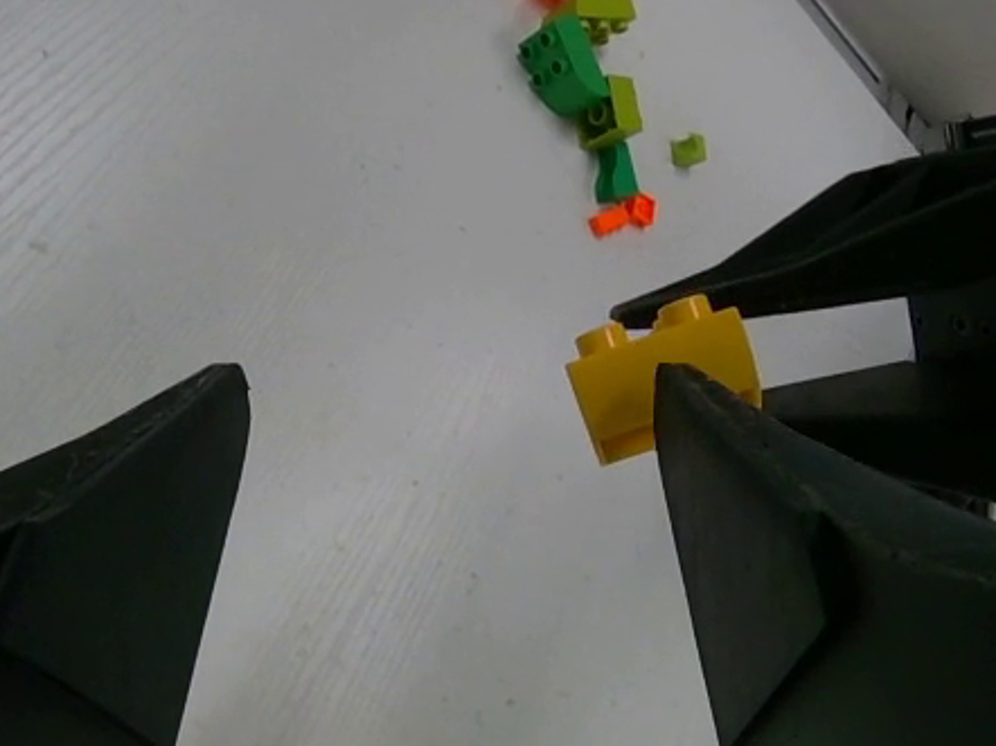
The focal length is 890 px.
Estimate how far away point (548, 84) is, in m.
0.476
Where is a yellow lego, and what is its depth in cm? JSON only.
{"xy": [611, 375], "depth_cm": 15.5}
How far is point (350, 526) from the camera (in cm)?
36.5
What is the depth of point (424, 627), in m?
0.373
